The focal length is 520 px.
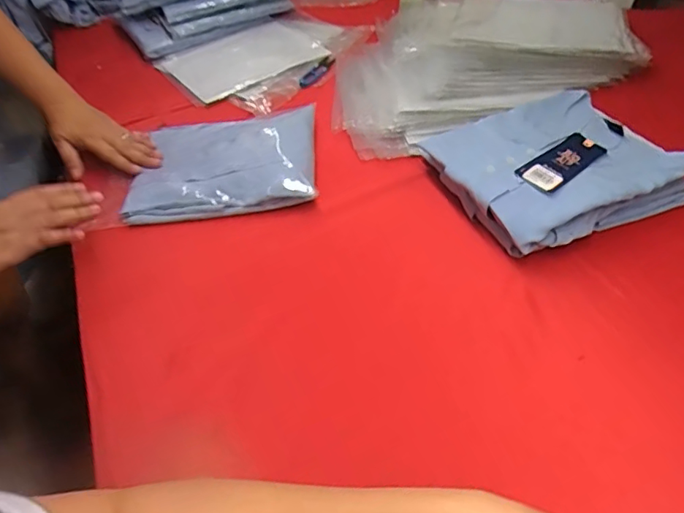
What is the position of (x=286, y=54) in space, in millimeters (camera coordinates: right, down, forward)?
(-100, -361, 931)

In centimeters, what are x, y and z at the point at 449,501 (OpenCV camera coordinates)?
(5.7, 13.1, 27.8)

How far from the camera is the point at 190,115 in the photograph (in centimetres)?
87.7

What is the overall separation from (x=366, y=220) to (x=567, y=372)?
28.0 centimetres

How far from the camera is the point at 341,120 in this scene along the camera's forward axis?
77.9 cm

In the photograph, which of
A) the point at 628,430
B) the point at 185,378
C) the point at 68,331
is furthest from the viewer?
the point at 68,331

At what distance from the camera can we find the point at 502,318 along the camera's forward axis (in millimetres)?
533

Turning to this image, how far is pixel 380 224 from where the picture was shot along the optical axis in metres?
0.632

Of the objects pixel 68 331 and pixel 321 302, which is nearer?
pixel 321 302

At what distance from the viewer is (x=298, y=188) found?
0.666 meters

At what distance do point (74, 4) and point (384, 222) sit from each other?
2.830ft

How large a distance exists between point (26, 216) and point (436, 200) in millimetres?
483

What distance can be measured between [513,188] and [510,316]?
0.149 meters

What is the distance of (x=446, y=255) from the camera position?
0.586 meters

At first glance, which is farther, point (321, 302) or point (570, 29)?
point (570, 29)

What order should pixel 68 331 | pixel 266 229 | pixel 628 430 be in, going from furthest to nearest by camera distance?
pixel 68 331
pixel 266 229
pixel 628 430

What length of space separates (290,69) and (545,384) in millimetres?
701

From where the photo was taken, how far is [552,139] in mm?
649

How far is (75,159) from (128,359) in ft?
1.140

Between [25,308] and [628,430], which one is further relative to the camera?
[25,308]

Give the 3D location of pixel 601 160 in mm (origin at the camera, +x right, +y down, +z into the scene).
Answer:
(307, -114, 622)

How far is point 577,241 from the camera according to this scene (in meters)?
0.587

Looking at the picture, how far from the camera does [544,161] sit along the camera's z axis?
616mm
